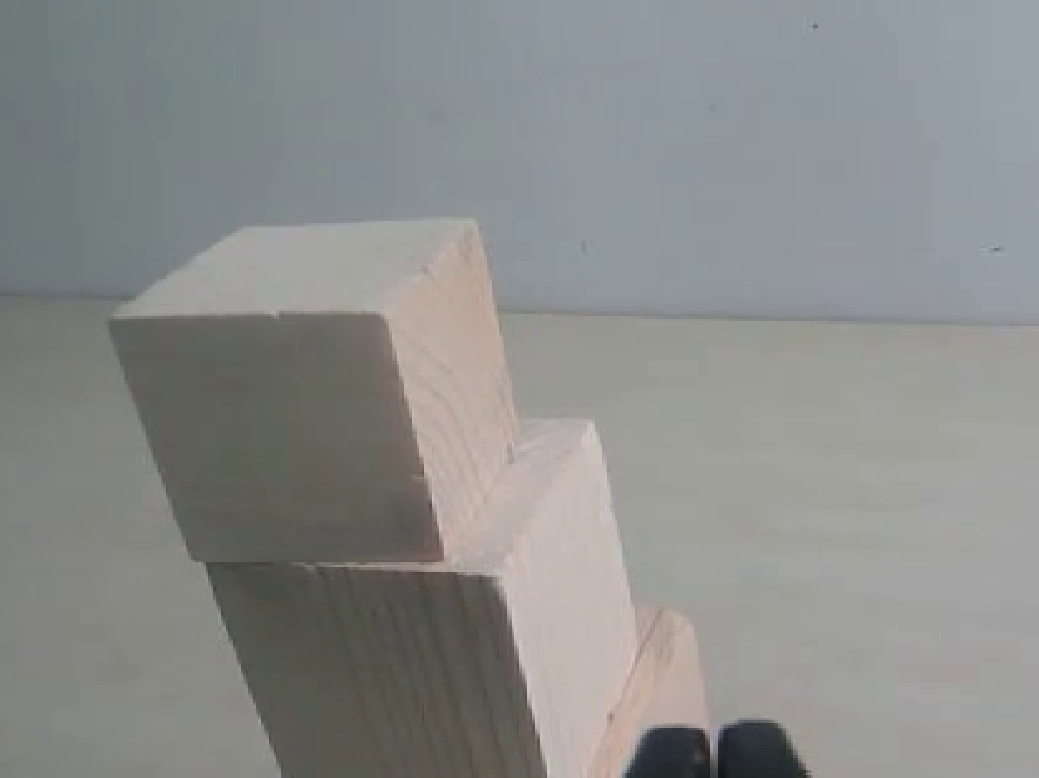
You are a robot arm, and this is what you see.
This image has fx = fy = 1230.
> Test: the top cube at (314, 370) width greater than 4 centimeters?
yes
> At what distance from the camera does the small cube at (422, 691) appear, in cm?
18.6 centimeters.
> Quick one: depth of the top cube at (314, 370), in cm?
Around 16.2 centimeters.
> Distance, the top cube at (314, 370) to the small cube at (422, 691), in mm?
Approximately 52 millimeters.
